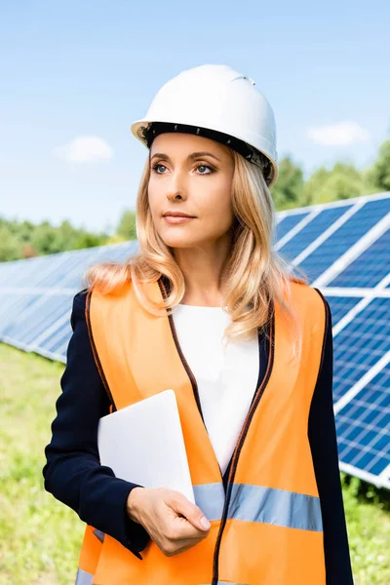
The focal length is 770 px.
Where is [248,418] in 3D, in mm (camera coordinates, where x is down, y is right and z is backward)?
(334, 140, -2045)

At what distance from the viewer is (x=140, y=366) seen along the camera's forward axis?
203 cm

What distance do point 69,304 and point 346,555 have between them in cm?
1098

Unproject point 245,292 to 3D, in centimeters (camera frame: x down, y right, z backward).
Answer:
(0, 15, -227)

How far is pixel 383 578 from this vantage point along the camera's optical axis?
463cm

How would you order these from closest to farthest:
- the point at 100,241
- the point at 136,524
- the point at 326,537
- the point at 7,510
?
the point at 136,524 < the point at 326,537 < the point at 7,510 < the point at 100,241

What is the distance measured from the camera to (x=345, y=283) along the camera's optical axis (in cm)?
699

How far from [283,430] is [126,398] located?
0.43 m

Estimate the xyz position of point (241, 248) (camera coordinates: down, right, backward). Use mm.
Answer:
(-135, 141, -2354)

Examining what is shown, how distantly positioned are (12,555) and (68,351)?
3647mm

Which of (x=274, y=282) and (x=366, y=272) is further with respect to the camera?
(x=366, y=272)

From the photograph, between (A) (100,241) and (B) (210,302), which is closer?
(B) (210,302)

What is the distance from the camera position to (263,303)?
229 cm

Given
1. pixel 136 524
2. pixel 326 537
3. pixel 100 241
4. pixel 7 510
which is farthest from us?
pixel 100 241

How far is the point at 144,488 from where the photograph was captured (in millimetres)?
1903

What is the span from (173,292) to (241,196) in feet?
1.10

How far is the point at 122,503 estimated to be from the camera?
1.91m

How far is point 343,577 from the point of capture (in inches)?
91.3

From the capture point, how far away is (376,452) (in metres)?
5.20

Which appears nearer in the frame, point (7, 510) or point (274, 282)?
point (274, 282)

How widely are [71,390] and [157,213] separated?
1.76 feet

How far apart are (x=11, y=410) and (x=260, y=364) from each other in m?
7.58

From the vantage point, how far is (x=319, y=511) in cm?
220
